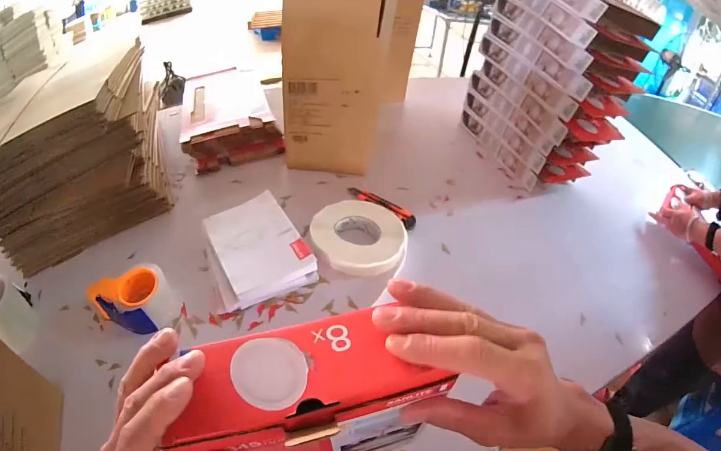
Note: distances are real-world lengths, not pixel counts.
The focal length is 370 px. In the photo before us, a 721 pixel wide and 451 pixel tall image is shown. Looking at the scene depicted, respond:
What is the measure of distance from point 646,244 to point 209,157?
1123mm

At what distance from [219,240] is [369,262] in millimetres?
276

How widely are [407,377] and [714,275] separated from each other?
3.514ft

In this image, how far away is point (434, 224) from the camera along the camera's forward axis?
749mm

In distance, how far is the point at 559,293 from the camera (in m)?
0.626

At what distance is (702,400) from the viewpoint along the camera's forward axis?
3.072 feet

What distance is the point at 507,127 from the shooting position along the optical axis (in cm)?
88.1

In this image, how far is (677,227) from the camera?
71.1cm

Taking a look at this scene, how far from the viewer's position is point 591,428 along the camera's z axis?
194 millimetres

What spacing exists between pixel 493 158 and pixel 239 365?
904mm

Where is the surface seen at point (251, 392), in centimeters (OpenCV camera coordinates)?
(-6.2, 8.9, 18.1)

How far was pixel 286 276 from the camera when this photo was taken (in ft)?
1.952

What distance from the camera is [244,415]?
171 mm

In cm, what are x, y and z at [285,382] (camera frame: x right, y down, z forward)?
(-4.3, 8.4, 18.6)

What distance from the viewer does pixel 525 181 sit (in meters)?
0.862

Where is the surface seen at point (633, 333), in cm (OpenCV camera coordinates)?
(54.2, 20.6, 56.2)
